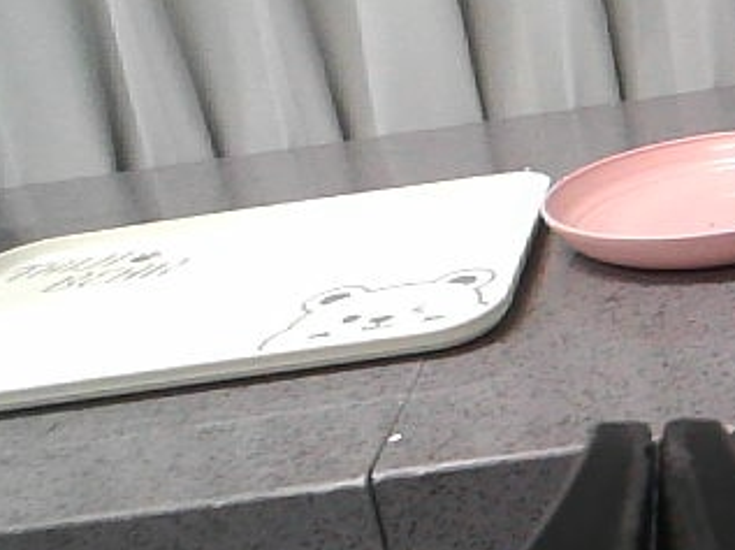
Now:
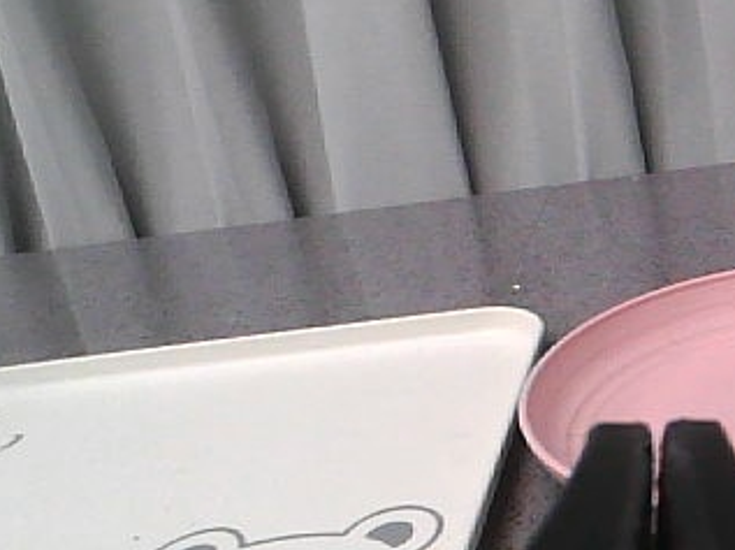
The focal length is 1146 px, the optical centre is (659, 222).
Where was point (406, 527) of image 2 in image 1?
[472, 277]
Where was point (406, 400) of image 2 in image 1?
[459, 224]
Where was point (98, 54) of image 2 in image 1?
[188, 11]
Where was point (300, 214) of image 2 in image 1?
[348, 137]
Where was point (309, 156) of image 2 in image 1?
[355, 91]
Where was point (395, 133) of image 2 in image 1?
[424, 71]
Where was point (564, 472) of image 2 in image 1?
[572, 233]
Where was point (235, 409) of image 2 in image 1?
[338, 236]
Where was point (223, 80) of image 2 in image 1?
[289, 30]
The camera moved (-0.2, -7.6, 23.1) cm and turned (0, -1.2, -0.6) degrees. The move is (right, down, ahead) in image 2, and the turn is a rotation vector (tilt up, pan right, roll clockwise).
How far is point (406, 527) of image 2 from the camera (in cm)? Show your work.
Same point in image 1: (472, 277)
Lens distortion: small
Without the rotation = (472, 277) rotated by (0, 1.2, 0.6) degrees = (496, 275)
Disparity in y = 275 - 527 = -252 px
Pixels from centre = 275 - 222 = 53 px
Depth = (focal length * move down - pixels from centre * move ahead) / disparity = (1146 * (-7.6) - 53 * 23.1) / (-252) = (-8709.6 - 1224.3) / (-252) = -9933.9 / (-252) = 39.4 cm
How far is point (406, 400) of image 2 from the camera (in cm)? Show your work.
Same point in image 1: (459, 224)
Lens distortion: small
Without the rotation = (459, 224) rotated by (0, 1.2, 0.6) degrees = (484, 222)
Disparity in y = 222 - 400 = -178 px
Pixels from centre = 222 - 222 = 0 px
Depth = (focal length * move down - pixels from centre * move ahead) / disparity = (1146 * (-7.6) - 0 * 23.1) / (-178) = (-8709.6 - 0) / (-178) = -8709.6 / (-178) = 48.9 cm
